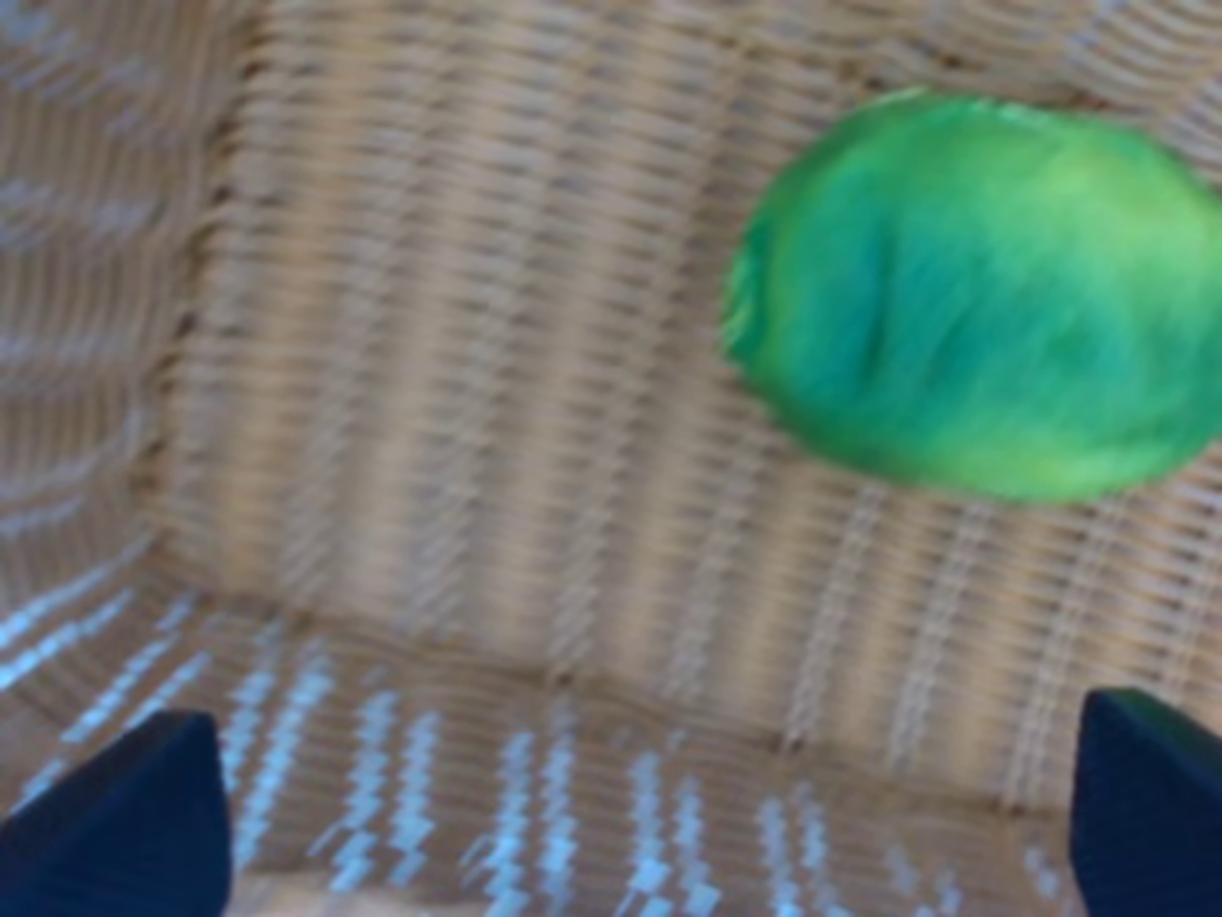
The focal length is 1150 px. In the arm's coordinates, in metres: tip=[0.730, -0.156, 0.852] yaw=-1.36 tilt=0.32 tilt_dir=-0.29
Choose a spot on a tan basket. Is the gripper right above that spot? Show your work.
Tan basket: at (392, 472)
Where the gripper would land: (547, 570)
Gap right in the picture ~ -0.029 m
Gap up in the picture ~ 0.019 m
Picture right, in the arm's axes = (cos(yaw), sin(yaw)) = (cos(-1.36), sin(-1.36)) = (0.209, -0.978)
Picture up, in the arm's axes = (-sin(yaw), cos(yaw)) = (0.978, 0.209)
Move = gap right * picture right + gap up * picture up = -0.029 * (0.209, -0.978) + 0.019 * (0.978, 0.209) = (0.013, 0.032) m
Goal = tip + move = (0.730, -0.156) + (0.013, 0.032) = (0.743, -0.124) m
Distance to move = sqrt(0.013**2 + 0.032**2) = 0.035 m
Lined up (within 0.02 m)? 0.035 >= 0.02, so no
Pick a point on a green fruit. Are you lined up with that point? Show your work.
Green fruit: at (974, 306)
Where the gripper would land: (547, 570)
Gap right in the picture ~ 0.055 m
Gap up in the picture ~ 0.048 m
Picture right, in the arm's axes = (cos(yaw), sin(yaw)) = (cos(-1.36), sin(-1.36)) = (0.209, -0.978)
Picture up, in the arm's axes = (-sin(yaw), cos(yaw)) = (0.978, 0.209)
Move = gap right * picture right + gap up * picture up = 0.055 * (0.209, -0.978) + 0.048 * (0.978, 0.209) = (0.058, -0.044) m
Goal = tip + move = (0.730, -0.156) + (0.058, -0.044) = (0.788, -0.200) m
Distance to move = sqrt(0.058**2 + (-0.044)**2) = 0.073 m
Lined up (within 0.02 m)? 0.073 >= 0.02, so no
